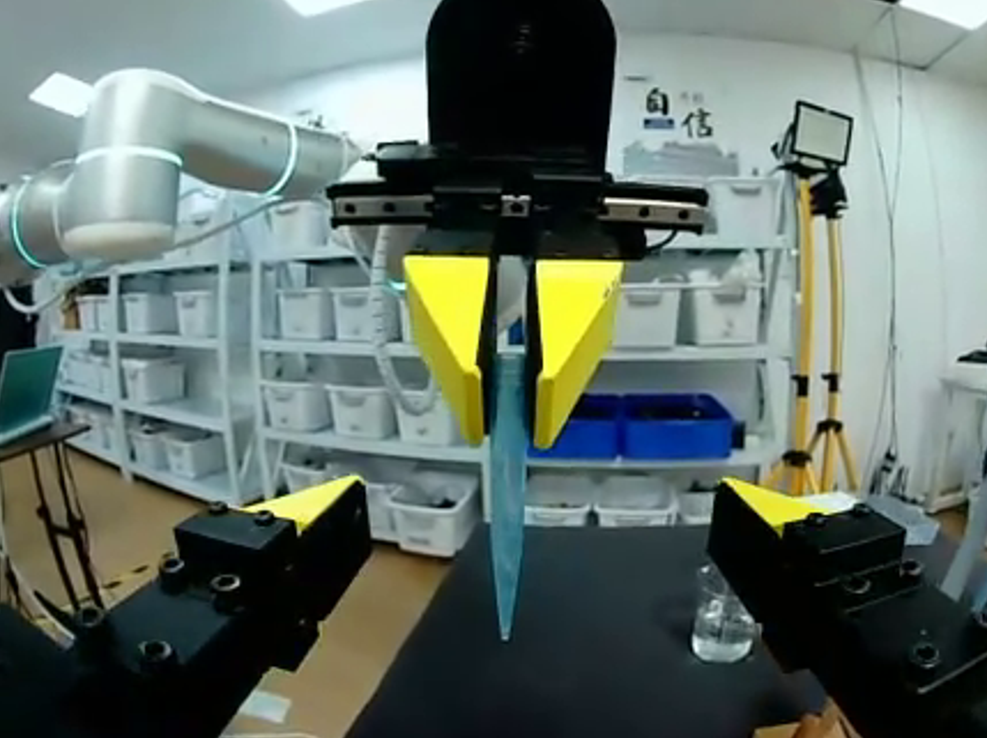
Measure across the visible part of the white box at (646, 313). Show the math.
True size ≈ 23.2 cm
Opposite edges: (646, 283), (646, 348)
Size in the image = 348 − 283 = 65 px
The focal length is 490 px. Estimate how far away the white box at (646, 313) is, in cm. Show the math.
Distance from the camera = focal length × true size ÷ size in the image = 490 × 23.2 ÷ 65 = 174.9 cm
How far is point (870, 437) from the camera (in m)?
2.107
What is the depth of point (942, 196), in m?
2.098
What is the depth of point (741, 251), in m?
1.754
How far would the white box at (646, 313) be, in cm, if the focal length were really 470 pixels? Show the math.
Distance from the camera = focal length × true size ÷ size in the image = 470 × 23.2 ÷ 65 = 167.8 cm
